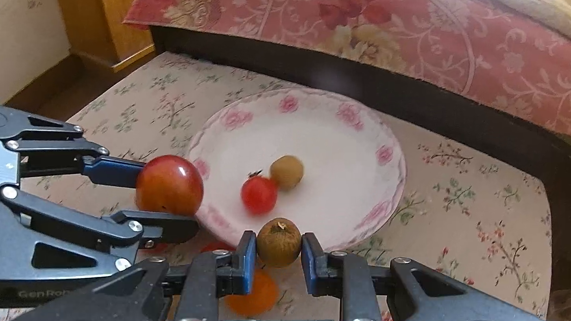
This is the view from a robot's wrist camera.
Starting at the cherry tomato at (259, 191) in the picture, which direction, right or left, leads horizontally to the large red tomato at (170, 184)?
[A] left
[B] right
A
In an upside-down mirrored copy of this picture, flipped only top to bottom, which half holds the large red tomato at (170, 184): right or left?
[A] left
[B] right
A
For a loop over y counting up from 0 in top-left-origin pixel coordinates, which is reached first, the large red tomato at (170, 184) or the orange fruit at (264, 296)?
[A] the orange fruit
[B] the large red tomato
B
